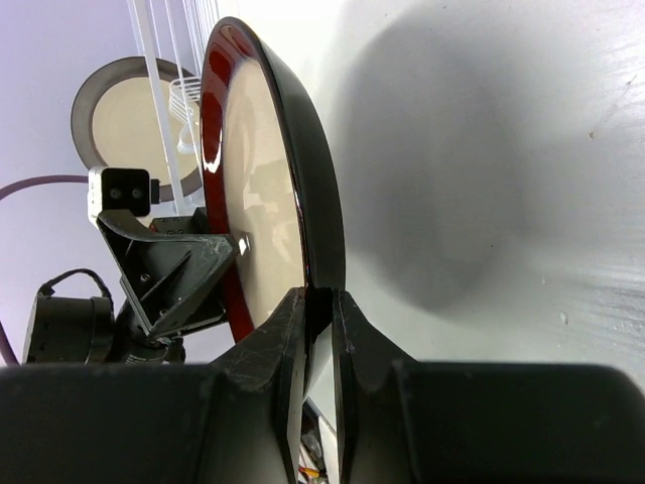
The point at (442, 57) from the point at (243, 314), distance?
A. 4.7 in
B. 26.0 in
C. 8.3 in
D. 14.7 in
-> C
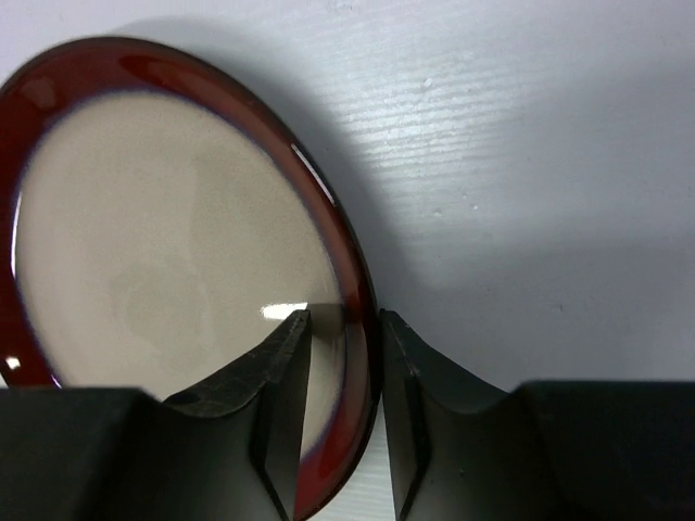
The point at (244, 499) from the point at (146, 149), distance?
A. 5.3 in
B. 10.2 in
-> A
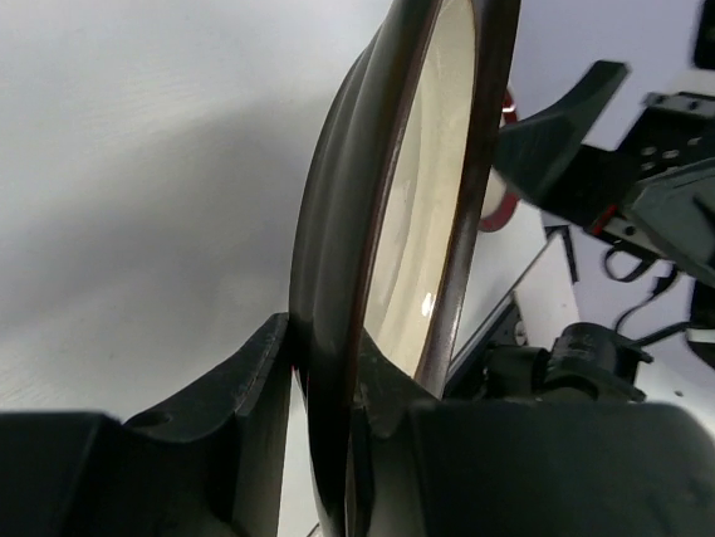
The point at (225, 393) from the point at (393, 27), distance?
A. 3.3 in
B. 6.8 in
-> A
